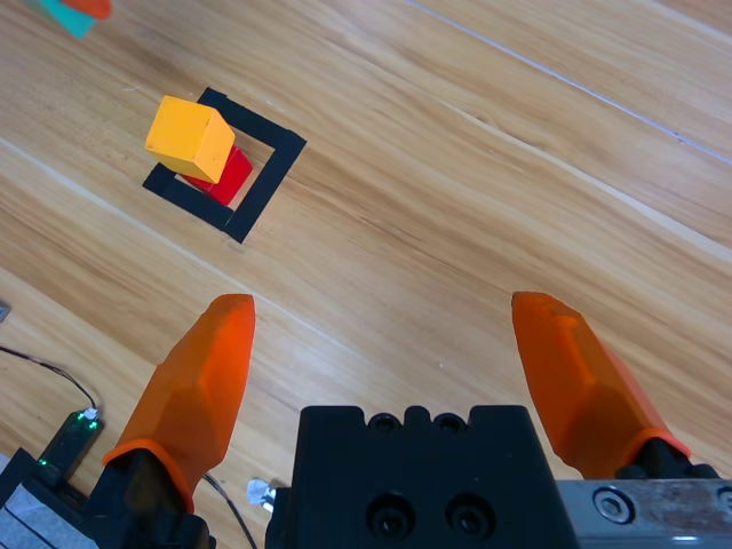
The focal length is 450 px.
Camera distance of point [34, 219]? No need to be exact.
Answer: Around 38 cm.
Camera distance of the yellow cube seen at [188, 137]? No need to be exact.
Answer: Around 29 cm.
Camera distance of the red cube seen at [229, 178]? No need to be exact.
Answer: Around 35 cm.
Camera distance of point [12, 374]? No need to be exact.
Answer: Around 36 cm.
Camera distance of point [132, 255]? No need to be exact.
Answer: Around 37 cm.
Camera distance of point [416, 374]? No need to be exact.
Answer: Around 35 cm.
